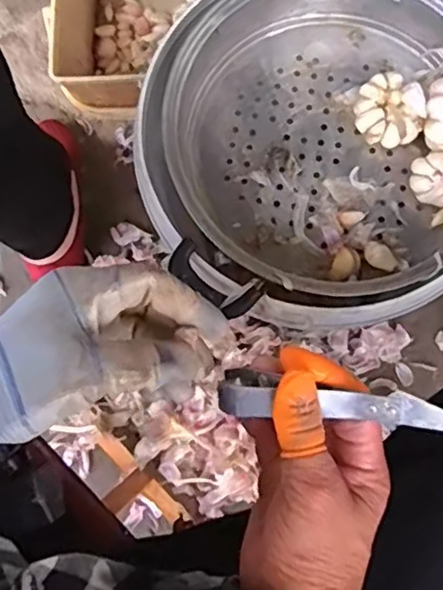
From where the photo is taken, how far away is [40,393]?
12.29 inches

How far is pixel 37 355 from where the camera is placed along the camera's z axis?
1.040 ft

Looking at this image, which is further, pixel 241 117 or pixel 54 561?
pixel 241 117

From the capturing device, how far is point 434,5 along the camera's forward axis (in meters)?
0.494

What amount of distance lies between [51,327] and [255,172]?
11.47 inches

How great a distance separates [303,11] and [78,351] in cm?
39.1

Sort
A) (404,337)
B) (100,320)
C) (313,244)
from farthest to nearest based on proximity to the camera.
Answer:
(404,337)
(313,244)
(100,320)

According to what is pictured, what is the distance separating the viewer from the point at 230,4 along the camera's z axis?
0.506 m

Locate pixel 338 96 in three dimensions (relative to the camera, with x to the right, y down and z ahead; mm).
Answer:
(106, -179, 560)

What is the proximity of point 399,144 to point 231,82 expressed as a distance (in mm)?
159

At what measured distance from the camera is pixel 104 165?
90.3 centimetres

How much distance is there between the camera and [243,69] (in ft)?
1.864

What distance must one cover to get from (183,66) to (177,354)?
0.274 m

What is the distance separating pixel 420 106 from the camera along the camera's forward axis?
514 millimetres

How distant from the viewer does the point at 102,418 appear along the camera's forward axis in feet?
2.583

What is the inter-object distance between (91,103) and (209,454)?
1.526ft

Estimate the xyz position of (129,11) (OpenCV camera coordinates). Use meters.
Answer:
(-0.127, -0.399, 0.887)

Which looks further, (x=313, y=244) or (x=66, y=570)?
(x=313, y=244)

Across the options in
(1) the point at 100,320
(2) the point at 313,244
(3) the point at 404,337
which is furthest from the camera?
(3) the point at 404,337

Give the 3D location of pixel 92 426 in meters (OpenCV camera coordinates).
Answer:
(-0.151, 0.154, 0.789)

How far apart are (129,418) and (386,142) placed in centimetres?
45.9

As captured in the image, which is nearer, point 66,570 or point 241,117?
point 66,570

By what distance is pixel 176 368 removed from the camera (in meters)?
0.335
